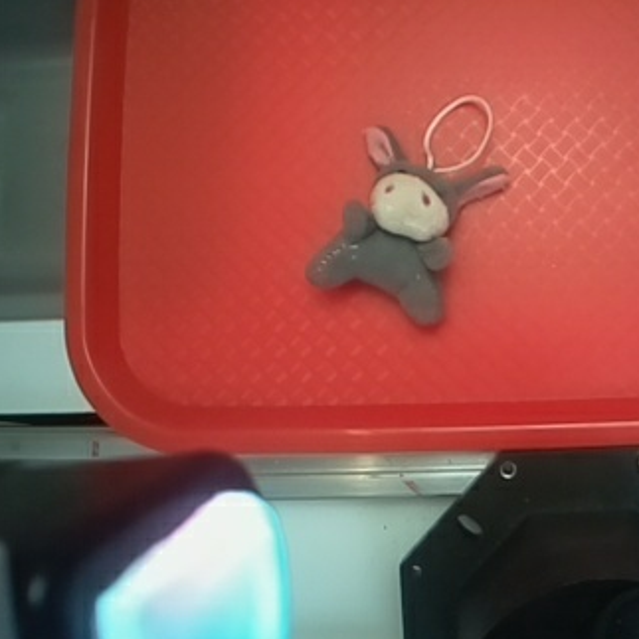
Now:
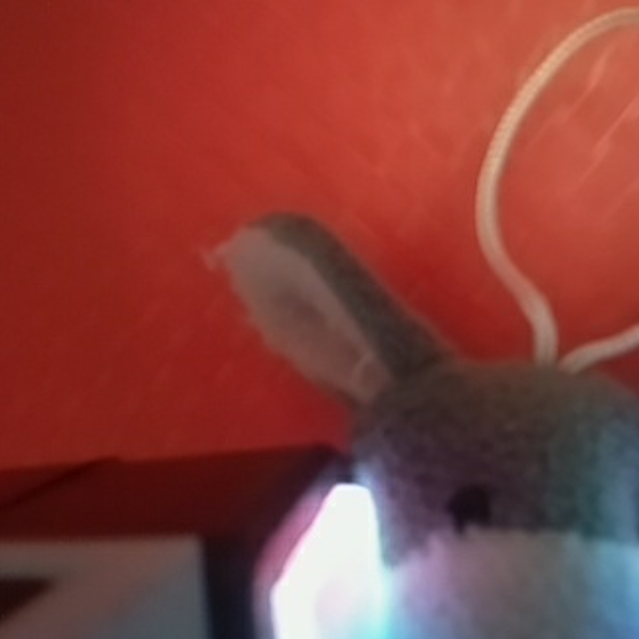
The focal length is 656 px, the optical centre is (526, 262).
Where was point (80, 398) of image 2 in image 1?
[190, 187]
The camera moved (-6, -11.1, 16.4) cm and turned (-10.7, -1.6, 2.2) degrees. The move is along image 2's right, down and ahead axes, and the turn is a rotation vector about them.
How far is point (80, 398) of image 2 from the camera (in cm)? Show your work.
Same point in image 1: (190, 187)
Lens distortion: too large to triangulate
Estimated depth ≈ 12.6 cm
